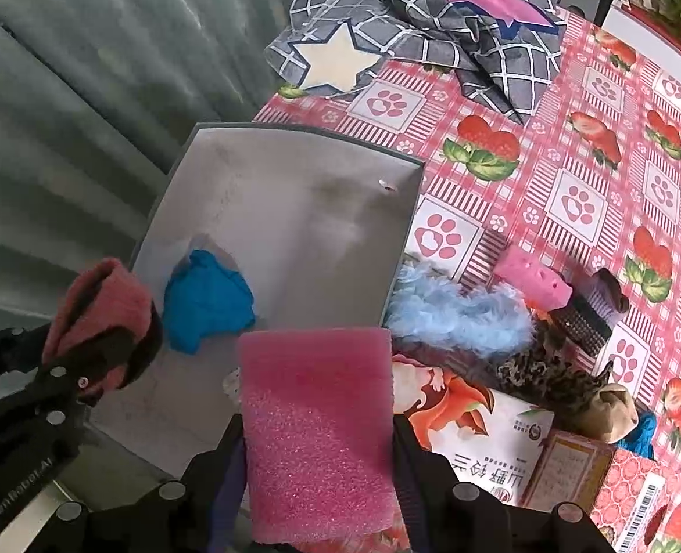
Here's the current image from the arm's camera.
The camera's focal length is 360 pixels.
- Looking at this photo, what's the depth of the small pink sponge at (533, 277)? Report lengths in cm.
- 27.9cm
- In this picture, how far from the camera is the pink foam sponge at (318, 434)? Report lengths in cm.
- 10.0cm
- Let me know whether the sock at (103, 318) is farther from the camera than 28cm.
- no
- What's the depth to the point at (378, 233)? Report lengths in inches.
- 13.5in
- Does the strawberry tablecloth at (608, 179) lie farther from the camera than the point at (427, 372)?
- yes
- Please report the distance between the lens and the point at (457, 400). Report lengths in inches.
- 9.4in
